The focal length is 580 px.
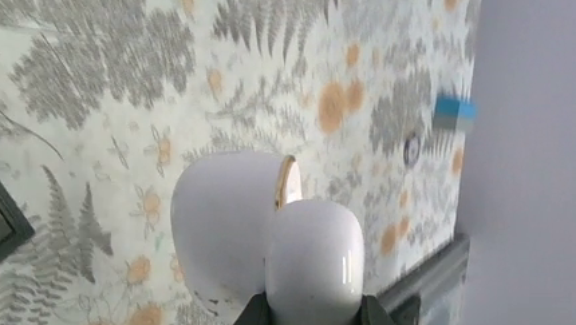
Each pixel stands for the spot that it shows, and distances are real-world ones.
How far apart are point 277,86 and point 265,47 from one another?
33 millimetres

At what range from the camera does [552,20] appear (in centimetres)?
79.3

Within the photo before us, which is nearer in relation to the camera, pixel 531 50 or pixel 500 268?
pixel 531 50

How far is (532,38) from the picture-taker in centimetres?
81.4

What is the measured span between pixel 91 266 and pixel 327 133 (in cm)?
25.6

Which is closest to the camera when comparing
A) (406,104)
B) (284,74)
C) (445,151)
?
(284,74)

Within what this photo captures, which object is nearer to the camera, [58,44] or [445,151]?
[58,44]

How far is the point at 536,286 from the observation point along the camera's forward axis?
34.69 inches

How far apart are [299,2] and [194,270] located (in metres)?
0.357

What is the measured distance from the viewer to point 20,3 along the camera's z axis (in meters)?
0.289

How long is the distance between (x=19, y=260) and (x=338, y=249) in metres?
0.238

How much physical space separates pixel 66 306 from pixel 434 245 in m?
0.589

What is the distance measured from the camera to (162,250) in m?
0.385

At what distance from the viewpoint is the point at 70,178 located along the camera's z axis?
0.322 meters

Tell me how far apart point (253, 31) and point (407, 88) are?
0.901 feet

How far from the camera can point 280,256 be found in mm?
122

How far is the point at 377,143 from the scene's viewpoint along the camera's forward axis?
0.611 metres

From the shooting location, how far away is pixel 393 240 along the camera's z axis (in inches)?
27.09

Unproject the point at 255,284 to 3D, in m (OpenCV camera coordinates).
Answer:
(-0.008, 0.029, 0.137)

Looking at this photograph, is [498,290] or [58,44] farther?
[498,290]

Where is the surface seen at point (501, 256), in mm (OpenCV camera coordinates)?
(350, 153, 908)

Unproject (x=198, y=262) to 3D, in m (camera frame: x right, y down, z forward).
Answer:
(-0.021, 0.024, 0.139)

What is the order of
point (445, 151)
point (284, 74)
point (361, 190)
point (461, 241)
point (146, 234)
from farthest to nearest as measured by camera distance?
1. point (461, 241)
2. point (445, 151)
3. point (361, 190)
4. point (284, 74)
5. point (146, 234)
